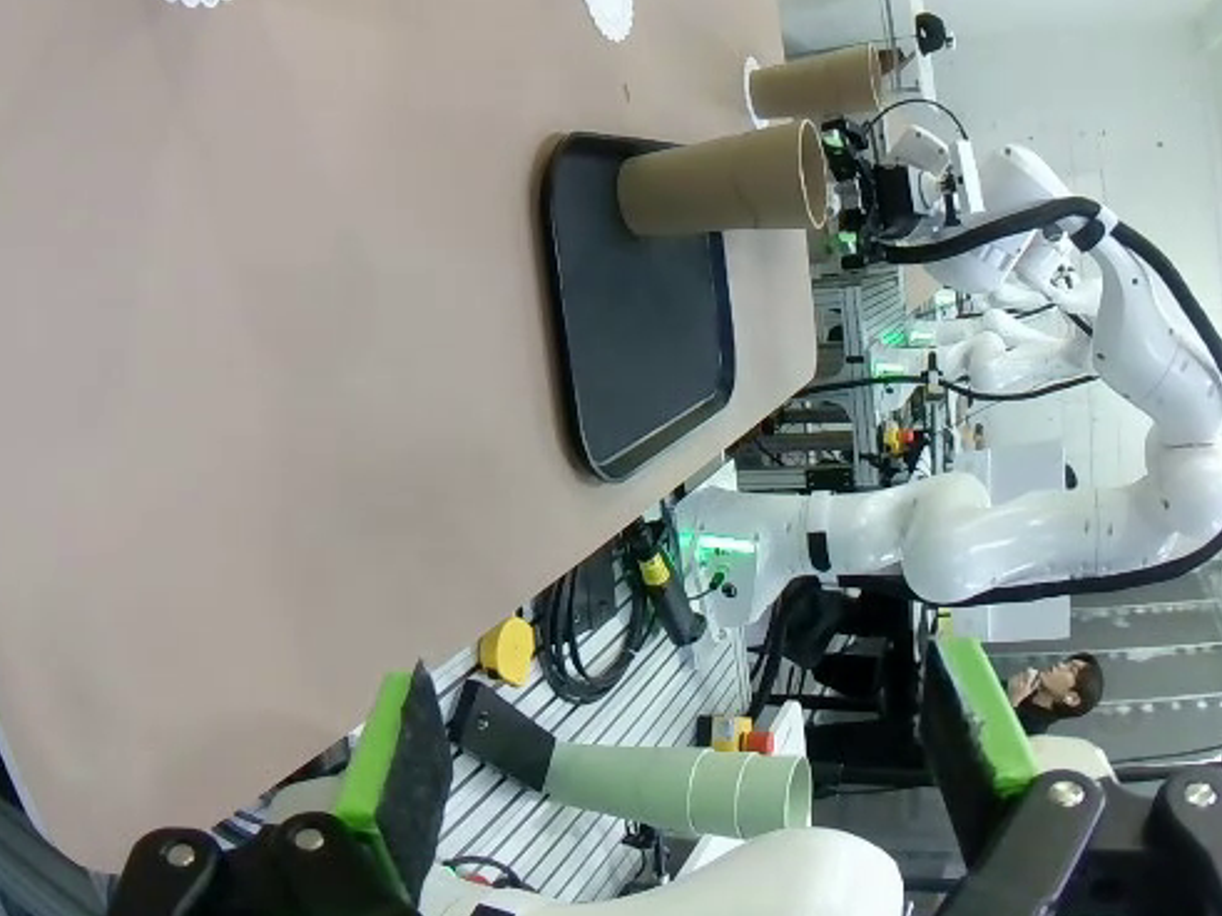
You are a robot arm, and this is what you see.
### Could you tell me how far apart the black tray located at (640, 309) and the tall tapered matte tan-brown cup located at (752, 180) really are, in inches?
about 6.1 in

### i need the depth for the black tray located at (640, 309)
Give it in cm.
about 75.6 cm

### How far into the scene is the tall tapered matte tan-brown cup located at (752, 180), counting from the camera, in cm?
about 67.2 cm

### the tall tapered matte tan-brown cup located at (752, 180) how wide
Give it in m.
about 0.068 m

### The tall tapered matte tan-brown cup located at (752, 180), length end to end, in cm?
about 16.9 cm

